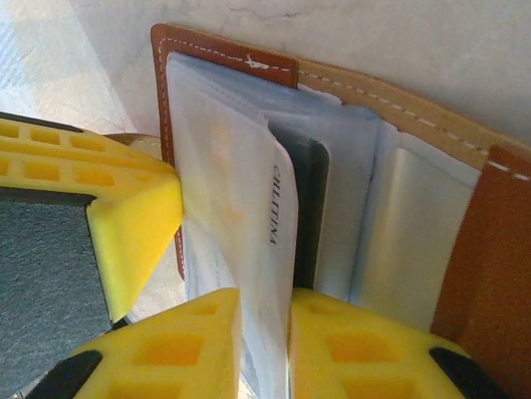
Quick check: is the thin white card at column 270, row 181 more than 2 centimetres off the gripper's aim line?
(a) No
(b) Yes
(b)
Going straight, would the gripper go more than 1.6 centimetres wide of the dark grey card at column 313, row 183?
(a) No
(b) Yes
(b)
